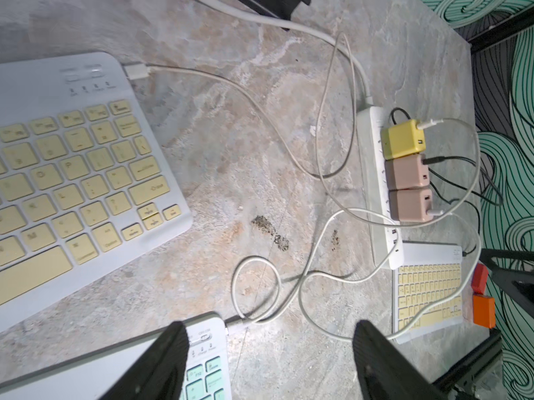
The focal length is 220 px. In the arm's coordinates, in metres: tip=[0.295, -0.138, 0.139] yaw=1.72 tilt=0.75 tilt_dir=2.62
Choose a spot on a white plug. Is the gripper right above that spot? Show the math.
White plug: pixel (235, 324)
Where the gripper would land: (196, 273)
Gap right in the picture ≈ 0.039 m
Gap up in the picture ≈ -0.050 m
Picture right, in the arm's axes = (cos(yaw), sin(yaw)) = (cos(1.72), sin(1.72)) = (-0.149, 0.989)
Picture up, in the arm's axes = (-sin(yaw), cos(yaw)) = (-0.989, -0.149)
Move = gap right * picture right + gap up * picture up = 0.039 * (-0.149, 0.989) + (-0.050) * (-0.989, -0.149) = (0.044, 0.046) m
New position = tip + move = (0.295, -0.138) + (0.044, 0.046) = (0.339, -0.092) m
Length of the move = sqrt(0.044^2 + 0.046^2) = 0.064 m
Lined up (within 0.02 m)? 0.064 >= 0.02, so no
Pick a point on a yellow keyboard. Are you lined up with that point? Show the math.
Yellow keyboard: pixel (49, 179)
Where the gripper would land: (196, 273)
Gap right in the picture ≈ -0.109 m
Gap up in the picture ≈ 0.075 m
Picture right, in the arm's axes = (cos(yaw), sin(yaw)) = (cos(1.72), sin(1.72)) = (-0.149, 0.989)
Picture up, in the arm's axes = (-sin(yaw), cos(yaw)) = (-0.989, -0.149)
Move = gap right * picture right + gap up * picture up = -0.109 * (-0.149, 0.989) + 0.075 * (-0.989, -0.149) = (-0.058, -0.119) m
New position = tip + move = (0.295, -0.138) + (-0.058, -0.119) = (0.237, -0.257) m
Length of the move = sqrt((-0.058)^2 + (-0.119)^2) = 0.132 m
Lined up (within 0.02 m)? 0.132 >= 0.02, so no
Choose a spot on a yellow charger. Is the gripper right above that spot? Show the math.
Yellow charger: pixel (402, 138)
Where the gripper would land: (196, 273)
Gap right in the picture ≈ 0.261 m
Gap up in the picture ≈ 0.154 m
Picture right, in the arm's axes = (cos(yaw), sin(yaw)) = (cos(1.72), sin(1.72)) = (-0.149, 0.989)
Picture up, in the arm's axes = (-sin(yaw), cos(yaw)) = (-0.989, -0.149)
Move = gap right * picture right + gap up * picture up = 0.261 * (-0.149, 0.989) + 0.154 * (-0.989, -0.149) = (-0.191, 0.235) m
New position = tip + move = (0.295, -0.138) + (-0.191, 0.235) = (0.104, 0.097) m
Length of the move = sqrt((-0.191)^2 + 0.235^2) = 0.303 m
Lined up (within 0.02 m)? 0.303 >= 0.02, so no
